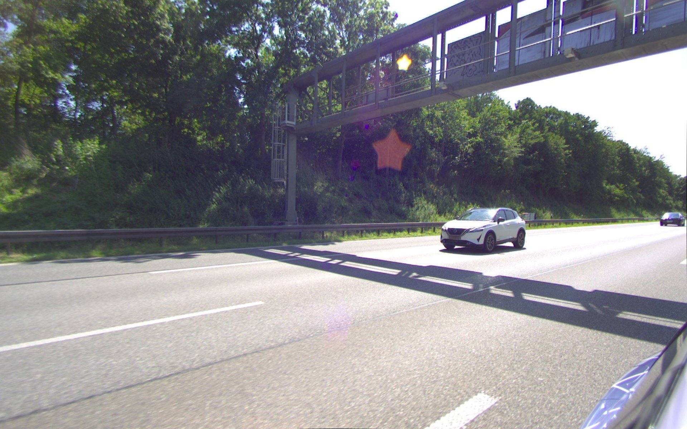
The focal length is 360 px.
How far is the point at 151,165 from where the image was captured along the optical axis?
61.2 ft

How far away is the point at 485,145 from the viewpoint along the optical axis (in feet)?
145

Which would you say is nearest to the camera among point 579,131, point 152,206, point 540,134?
point 152,206

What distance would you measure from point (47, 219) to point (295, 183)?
11.0m

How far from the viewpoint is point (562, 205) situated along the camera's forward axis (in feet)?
173

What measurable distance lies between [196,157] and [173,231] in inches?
344

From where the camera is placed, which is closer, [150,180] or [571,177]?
[150,180]

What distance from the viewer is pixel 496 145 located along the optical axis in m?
44.4

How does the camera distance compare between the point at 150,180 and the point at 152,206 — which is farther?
the point at 150,180

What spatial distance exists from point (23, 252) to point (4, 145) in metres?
9.49

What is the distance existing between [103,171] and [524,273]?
18.1 meters

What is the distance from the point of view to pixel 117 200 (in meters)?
15.5

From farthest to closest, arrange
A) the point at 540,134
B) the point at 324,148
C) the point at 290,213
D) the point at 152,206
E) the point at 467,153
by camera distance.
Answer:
the point at 540,134 → the point at 467,153 → the point at 324,148 → the point at 290,213 → the point at 152,206

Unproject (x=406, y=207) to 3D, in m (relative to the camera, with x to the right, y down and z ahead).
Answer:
(5.51, -0.22, 29.10)

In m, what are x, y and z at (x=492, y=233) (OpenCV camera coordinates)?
(5.59, 0.80, 12.96)

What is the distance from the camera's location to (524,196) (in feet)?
160

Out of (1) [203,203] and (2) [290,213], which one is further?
(2) [290,213]

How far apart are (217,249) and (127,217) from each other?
16.8ft

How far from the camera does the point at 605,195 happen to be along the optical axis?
7077 centimetres

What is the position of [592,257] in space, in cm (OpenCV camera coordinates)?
(816, 146, 1142)

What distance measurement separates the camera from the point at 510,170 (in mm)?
47741

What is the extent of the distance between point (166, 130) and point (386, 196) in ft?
54.9

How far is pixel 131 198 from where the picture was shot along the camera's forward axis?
1575cm
